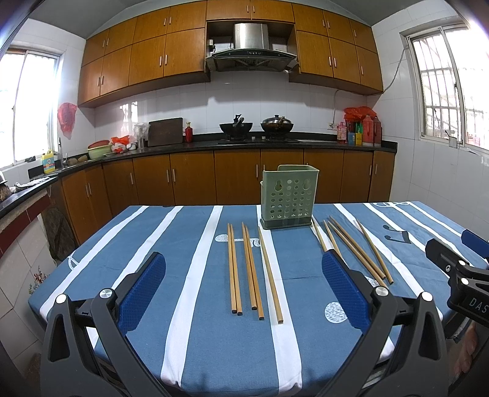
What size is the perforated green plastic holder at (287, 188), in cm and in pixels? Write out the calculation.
Actual span ~ 15.4 cm
Opposite edges: (289, 165), (289, 227)
Span in the image = 227 - 165 = 62 px
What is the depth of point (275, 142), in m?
1.571
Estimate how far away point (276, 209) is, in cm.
43.4
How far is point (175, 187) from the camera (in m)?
1.553
